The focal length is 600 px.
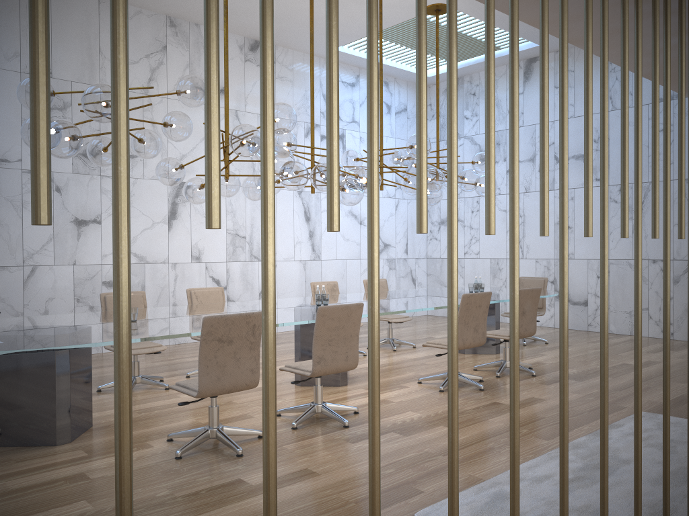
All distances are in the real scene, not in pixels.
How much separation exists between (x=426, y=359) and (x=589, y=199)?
6.30 meters

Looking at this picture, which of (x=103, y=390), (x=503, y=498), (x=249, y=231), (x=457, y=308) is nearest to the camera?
(x=457, y=308)

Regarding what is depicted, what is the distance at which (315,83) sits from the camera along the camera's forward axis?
10.9 metres

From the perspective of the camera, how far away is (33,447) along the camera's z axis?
14.3ft

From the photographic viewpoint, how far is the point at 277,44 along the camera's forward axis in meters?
10.3

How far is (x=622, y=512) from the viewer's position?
10.5 ft

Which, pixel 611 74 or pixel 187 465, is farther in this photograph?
pixel 611 74

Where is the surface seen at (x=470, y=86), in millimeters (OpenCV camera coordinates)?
(2565, -3495, 12132)

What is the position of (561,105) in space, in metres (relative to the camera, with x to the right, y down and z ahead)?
(0.58, -0.41, 1.60)

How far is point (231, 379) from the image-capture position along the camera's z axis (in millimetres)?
4211

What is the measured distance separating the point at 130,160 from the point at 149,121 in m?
3.63

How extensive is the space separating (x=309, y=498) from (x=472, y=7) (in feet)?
25.1

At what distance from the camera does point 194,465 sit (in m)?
3.98

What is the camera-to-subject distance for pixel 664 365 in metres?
2.09

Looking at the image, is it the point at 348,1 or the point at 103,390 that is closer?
the point at 103,390

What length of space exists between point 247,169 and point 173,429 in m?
5.94

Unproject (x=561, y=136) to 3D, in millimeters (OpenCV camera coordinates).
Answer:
(581, -327, 1598)

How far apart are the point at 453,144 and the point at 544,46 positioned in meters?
0.48

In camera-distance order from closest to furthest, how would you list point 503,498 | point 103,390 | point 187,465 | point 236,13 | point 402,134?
point 503,498, point 187,465, point 103,390, point 236,13, point 402,134

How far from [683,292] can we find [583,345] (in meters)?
1.88

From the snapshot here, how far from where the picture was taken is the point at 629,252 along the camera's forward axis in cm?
982

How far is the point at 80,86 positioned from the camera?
26.8 feet

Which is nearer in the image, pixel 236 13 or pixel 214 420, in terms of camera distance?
pixel 214 420
